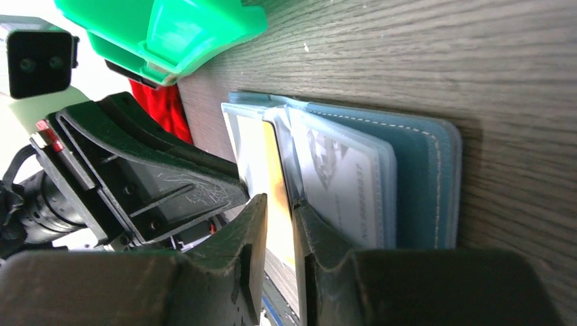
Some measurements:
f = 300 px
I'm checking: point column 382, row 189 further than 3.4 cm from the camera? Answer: yes
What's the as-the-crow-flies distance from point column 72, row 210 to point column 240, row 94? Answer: about 14.5 cm
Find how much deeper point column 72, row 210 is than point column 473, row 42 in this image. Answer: about 14.8 cm
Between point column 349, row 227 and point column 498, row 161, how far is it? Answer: about 5.2 cm
